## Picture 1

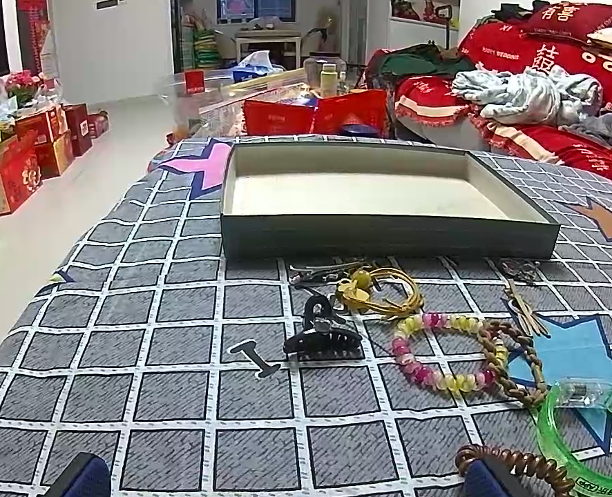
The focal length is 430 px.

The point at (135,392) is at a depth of 20.0 cm.
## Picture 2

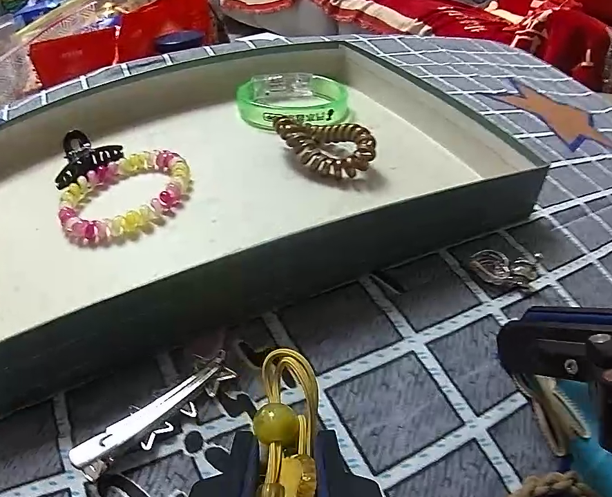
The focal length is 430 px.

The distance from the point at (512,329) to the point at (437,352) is 3.0 cm.
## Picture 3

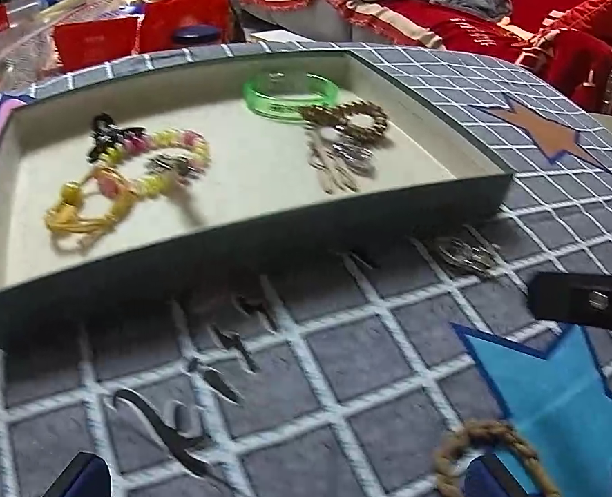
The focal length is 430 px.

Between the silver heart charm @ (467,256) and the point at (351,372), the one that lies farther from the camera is the silver heart charm @ (467,256).
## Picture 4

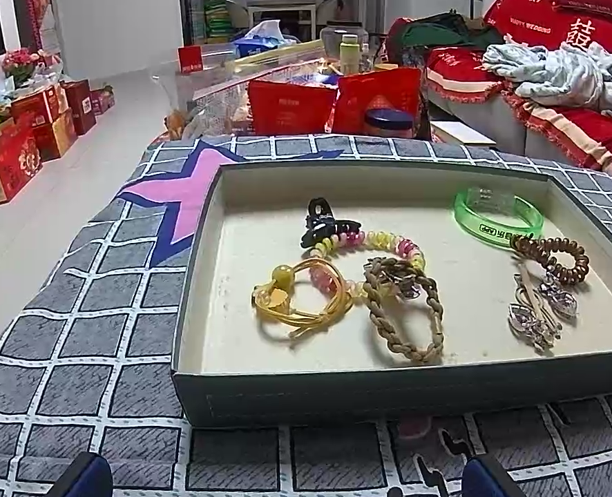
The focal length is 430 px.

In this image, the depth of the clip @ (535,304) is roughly 23.2 cm.
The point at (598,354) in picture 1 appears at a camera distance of 23.6 cm.
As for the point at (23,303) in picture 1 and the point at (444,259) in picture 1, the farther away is the point at (23,303) in picture 1.
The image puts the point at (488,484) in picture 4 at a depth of 8.4 cm.
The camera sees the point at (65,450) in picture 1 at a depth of 16.3 cm.
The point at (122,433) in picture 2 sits 11.3 cm from the camera.
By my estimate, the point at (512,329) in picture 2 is 13.9 cm from the camera.
